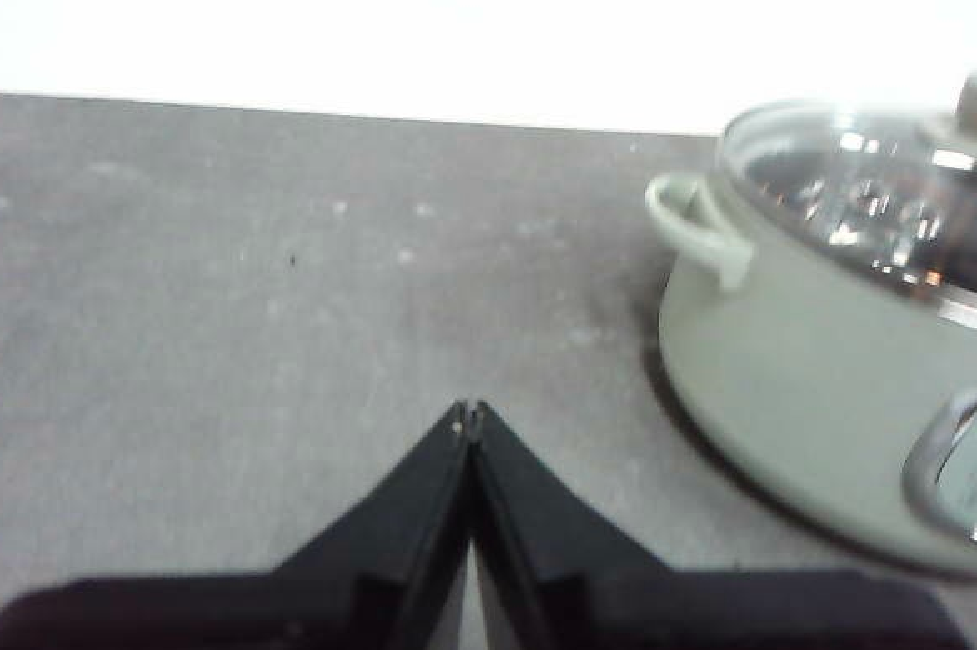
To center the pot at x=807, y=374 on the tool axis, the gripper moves 143 mm right and 80 mm down.
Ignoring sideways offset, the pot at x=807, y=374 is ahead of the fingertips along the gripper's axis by 171 mm.
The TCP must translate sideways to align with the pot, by 143 mm right.
